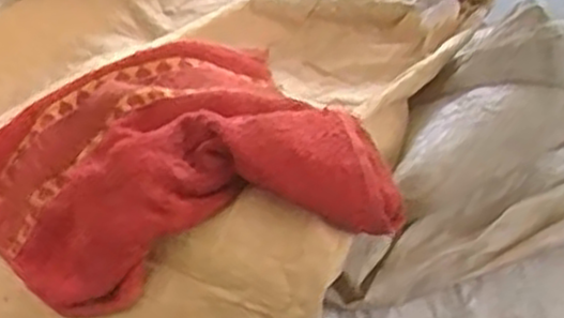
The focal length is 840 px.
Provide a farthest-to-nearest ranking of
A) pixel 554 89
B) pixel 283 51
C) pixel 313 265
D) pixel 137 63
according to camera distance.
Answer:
pixel 283 51 > pixel 137 63 > pixel 554 89 > pixel 313 265

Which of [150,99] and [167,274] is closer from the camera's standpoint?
[167,274]

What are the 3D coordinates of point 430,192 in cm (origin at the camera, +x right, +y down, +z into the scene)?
(10.3, 2.3, 59.7)

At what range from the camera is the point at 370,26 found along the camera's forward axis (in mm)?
784

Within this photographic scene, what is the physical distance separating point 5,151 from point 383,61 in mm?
330

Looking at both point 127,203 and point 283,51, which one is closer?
point 127,203

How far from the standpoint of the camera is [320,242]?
0.546m

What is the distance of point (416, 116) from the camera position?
652 mm

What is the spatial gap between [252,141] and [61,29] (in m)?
0.446

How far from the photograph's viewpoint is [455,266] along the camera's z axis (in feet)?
1.928

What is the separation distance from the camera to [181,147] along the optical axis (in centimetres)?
57.8

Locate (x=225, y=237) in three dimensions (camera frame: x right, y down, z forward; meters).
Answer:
(-0.038, 0.052, 0.562)

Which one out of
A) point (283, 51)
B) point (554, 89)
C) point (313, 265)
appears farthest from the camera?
point (283, 51)

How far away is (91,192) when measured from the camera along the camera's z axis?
23.11 inches

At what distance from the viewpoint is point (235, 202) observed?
0.563 m

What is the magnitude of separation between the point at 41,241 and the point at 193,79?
17.1 cm

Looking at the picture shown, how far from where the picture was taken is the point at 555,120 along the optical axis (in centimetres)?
60.9

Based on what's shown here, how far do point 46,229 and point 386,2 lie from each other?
14.46 inches

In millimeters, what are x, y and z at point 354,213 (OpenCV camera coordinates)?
(46, 35, 545)

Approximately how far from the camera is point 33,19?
0.933 m

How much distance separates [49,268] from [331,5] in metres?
0.363

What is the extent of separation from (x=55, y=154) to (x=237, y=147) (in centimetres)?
16.7

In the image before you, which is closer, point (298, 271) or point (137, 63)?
point (298, 271)
